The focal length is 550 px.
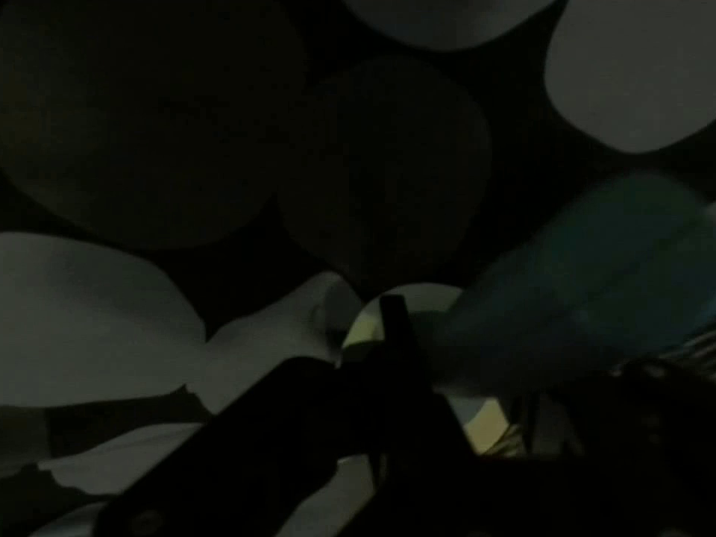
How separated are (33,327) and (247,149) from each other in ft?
0.33

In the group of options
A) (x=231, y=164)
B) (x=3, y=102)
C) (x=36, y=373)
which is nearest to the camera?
(x=3, y=102)

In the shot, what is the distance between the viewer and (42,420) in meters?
0.22

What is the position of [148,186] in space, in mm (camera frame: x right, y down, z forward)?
(-63, -24, 162)

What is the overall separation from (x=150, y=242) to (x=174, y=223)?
0.036ft

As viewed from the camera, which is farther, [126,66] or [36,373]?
[36,373]

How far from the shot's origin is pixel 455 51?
16.0cm

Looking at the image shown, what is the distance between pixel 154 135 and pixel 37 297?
7.4 centimetres

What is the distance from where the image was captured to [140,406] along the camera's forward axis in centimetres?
23.4

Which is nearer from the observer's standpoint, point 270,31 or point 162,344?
point 270,31

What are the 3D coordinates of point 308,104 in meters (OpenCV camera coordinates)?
(-0.015, -0.048, 0.158)

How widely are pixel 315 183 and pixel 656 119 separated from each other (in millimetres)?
123

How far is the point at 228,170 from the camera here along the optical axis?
0.17m

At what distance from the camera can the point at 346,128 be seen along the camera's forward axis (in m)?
0.17

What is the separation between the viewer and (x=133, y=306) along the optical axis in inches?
7.56

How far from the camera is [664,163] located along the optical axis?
21.4 centimetres

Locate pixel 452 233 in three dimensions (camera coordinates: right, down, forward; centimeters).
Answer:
(3.6, -1.4, 21.1)

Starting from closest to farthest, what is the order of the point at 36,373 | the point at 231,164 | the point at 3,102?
1. the point at 3,102
2. the point at 231,164
3. the point at 36,373

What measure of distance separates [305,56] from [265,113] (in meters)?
0.02

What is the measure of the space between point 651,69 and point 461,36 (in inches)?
2.75

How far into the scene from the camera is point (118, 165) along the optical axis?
6.07 inches

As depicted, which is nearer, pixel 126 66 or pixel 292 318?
pixel 126 66

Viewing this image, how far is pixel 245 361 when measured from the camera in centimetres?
22.9
